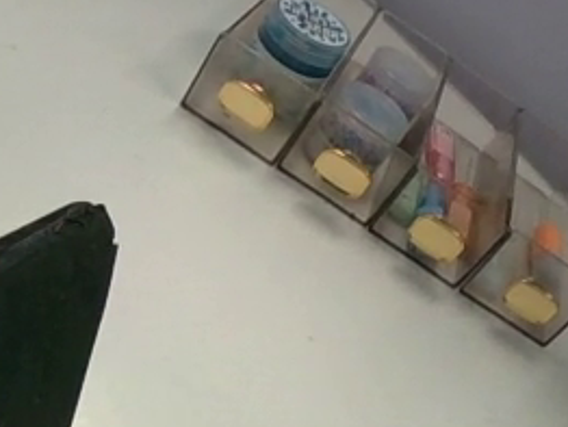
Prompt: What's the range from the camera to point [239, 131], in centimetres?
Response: 58.8 cm

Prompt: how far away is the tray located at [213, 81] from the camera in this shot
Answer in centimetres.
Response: 57.6 cm

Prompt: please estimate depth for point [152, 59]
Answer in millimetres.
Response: 614 mm

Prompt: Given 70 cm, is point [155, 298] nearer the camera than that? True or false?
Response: true

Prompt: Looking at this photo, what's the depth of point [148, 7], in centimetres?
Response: 65.9 cm

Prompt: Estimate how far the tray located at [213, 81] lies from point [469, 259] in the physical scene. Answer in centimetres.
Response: 21.5 cm

